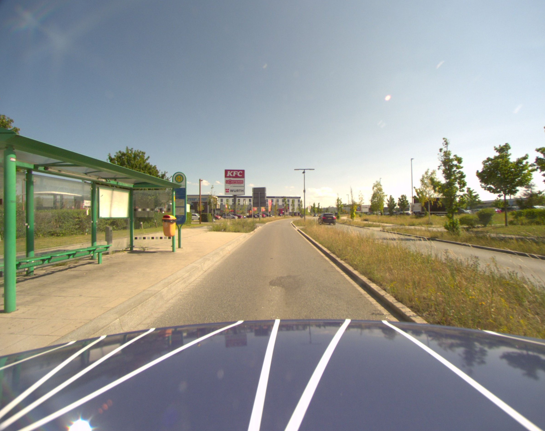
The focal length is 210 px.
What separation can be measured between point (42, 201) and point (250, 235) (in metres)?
11.4

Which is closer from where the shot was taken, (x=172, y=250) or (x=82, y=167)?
(x=82, y=167)

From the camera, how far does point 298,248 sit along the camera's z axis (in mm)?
9516

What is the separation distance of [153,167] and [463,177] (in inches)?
881

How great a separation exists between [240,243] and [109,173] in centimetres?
770

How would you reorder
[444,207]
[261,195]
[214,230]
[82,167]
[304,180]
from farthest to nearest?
[261,195] > [304,180] > [214,230] > [444,207] > [82,167]

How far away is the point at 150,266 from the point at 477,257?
11439mm

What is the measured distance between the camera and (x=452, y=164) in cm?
1215

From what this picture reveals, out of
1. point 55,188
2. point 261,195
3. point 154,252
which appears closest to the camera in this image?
point 55,188

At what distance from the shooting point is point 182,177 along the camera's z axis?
8.11 meters

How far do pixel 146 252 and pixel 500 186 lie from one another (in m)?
24.3

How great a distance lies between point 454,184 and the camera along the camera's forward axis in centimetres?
1204

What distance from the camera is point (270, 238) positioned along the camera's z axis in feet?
45.4

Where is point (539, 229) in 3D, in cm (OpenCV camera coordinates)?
(1766, 92, 1323)

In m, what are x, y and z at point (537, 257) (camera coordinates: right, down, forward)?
(9.52, 1.49, 7.18)

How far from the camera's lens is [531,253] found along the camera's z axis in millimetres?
7410

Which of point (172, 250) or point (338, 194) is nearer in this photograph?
point (172, 250)

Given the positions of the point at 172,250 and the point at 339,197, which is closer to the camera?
the point at 172,250

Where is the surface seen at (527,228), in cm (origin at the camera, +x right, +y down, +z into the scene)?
(1818, 89, 1431)

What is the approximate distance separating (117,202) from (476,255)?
13404 millimetres

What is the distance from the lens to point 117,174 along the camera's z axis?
4.63 meters

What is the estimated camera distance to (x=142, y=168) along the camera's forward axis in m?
16.2

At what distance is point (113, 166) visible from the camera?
15851 mm
